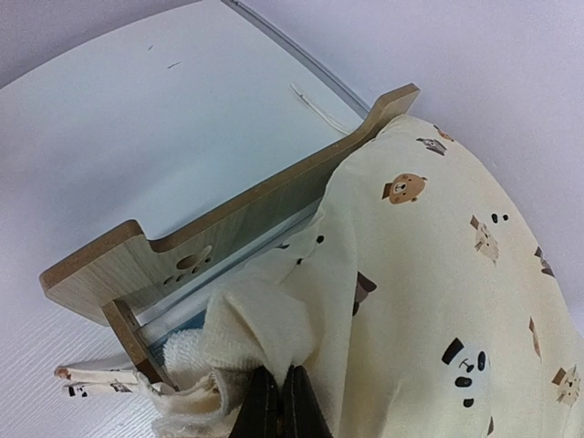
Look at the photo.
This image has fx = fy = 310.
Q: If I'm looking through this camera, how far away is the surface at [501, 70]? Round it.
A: 32 cm
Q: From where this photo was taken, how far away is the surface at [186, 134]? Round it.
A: 38 cm
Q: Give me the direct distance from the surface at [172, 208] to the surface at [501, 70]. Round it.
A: 45 cm
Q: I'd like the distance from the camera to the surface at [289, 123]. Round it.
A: 43 cm
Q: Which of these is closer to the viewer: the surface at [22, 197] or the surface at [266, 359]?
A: The surface at [266, 359]
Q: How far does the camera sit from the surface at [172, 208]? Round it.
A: 34 cm
